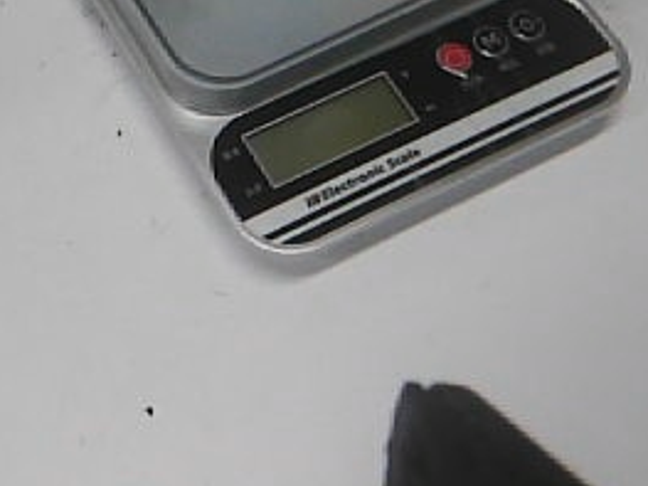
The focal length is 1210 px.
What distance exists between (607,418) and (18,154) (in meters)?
0.20

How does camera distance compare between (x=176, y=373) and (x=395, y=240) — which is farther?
(x=395, y=240)

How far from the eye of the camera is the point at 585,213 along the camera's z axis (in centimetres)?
40.9

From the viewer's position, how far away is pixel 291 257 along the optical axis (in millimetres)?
387

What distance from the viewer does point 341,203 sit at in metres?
0.38

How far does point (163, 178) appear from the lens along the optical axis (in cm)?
39.3

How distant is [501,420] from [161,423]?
0.26 m

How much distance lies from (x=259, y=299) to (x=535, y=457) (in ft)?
0.92

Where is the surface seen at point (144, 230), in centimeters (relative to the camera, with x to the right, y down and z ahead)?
(-5.7, -0.4, 38.4)

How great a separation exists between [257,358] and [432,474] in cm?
26.3

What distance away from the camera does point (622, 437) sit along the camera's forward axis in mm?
377

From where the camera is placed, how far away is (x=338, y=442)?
364 millimetres

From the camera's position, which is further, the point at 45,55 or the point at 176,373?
the point at 45,55

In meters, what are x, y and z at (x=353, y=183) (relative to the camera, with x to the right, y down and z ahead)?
(0.009, -0.018, 0.379)

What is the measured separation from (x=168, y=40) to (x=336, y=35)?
53 mm

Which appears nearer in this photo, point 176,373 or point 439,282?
point 176,373

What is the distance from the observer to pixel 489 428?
107 millimetres

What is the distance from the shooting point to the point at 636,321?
1.294 ft

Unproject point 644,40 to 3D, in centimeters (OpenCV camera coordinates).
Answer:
(11.1, -7.2, 44.3)

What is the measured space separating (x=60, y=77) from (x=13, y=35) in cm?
2.4

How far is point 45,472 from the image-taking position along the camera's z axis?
34.7cm
